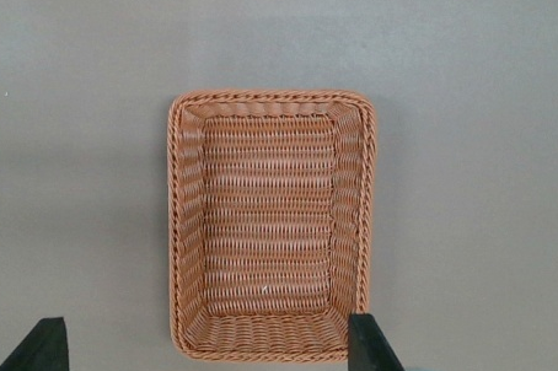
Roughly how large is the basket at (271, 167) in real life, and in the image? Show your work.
Actual size ≈ 33.2 cm
Edges: (269, 360), (272, 91)
Size in pixels = √((272 - 269)² + (360 - 91)²) = 269 px
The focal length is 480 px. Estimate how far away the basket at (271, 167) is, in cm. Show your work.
Depth = focal length · actual size / size in pixels = 480 · 33.2 / 269 = 59.2 cm
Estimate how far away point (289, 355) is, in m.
0.587
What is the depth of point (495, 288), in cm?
63.0
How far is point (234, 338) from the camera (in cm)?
61.9
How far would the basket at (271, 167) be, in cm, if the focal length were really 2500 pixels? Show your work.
Depth = focal length · actual size / size in pixels = 2500 · 33.2 / 269 = 308.6 cm
